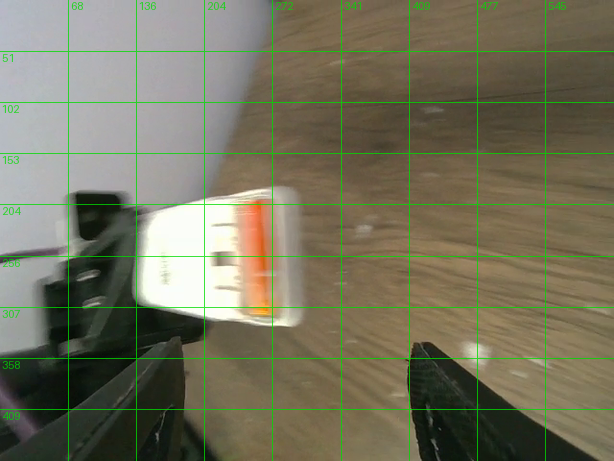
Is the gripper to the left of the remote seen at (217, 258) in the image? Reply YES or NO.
NO
